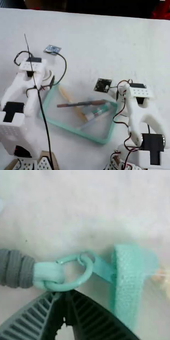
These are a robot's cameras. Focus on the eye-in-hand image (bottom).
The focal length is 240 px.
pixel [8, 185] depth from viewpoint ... 12.9 centimeters
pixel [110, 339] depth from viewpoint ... 9.3 centimeters
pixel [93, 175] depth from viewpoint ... 12.7 centimeters
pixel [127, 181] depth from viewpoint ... 12.9 centimeters
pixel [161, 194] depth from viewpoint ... 13.2 centimeters
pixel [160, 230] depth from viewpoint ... 13.9 centimeters
